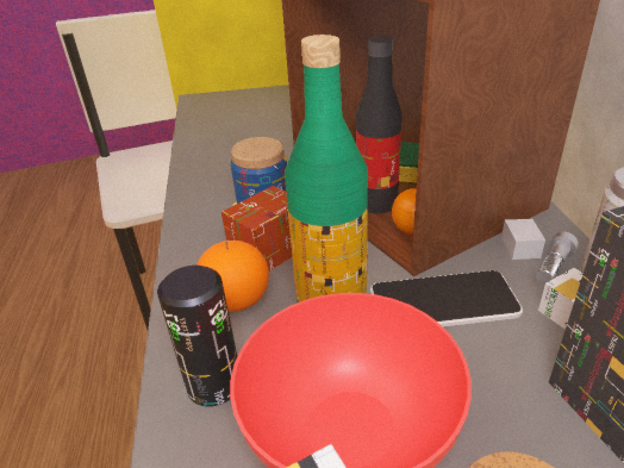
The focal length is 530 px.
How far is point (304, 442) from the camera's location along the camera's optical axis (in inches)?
18.04

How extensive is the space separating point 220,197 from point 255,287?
281mm

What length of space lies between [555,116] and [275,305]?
16.29 inches

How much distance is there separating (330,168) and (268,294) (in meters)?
0.230

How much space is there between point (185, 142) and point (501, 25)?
2.068ft

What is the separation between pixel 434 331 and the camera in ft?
1.536

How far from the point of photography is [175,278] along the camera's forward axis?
44.9 centimetres

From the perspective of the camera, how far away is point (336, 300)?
50.4cm

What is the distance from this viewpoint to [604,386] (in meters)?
0.427

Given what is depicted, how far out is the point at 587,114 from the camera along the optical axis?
34.10 inches

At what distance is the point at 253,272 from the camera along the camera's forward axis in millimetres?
570

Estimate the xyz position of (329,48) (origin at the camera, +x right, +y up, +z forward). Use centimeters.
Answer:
(1.3, 14.2, 40.6)

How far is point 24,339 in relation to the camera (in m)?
1.674

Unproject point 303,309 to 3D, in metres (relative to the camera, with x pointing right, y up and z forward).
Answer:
(-0.008, -0.071, 0.499)

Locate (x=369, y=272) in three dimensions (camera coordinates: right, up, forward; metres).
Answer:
(0.071, -0.047, 0.651)

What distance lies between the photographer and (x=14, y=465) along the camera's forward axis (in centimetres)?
132.3

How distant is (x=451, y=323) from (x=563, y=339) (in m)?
0.126
